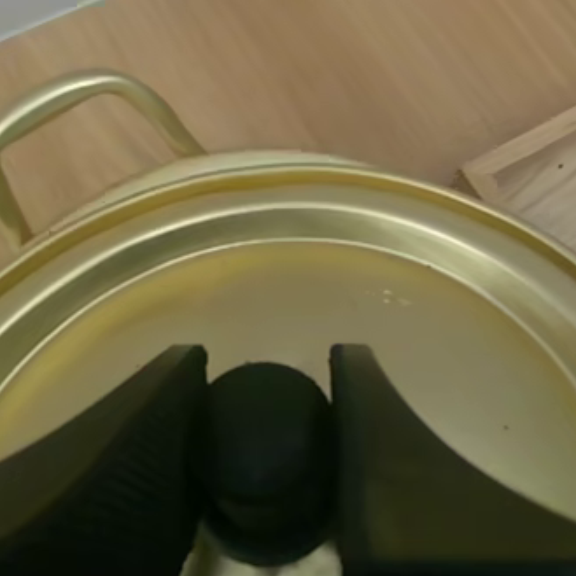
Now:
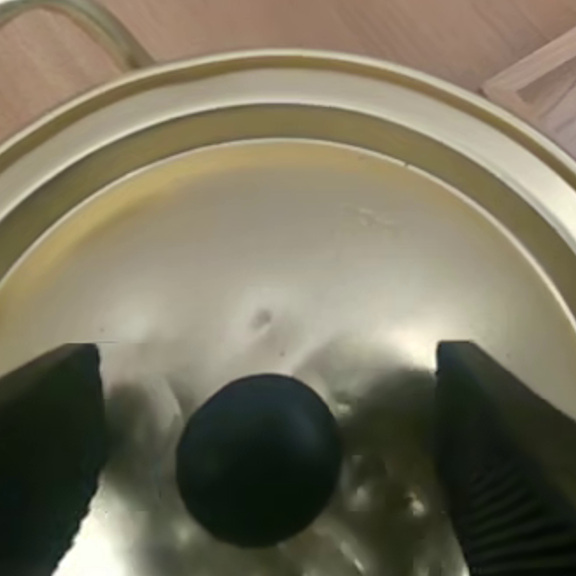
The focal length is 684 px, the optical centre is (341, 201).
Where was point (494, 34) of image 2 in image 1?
[477, 119]
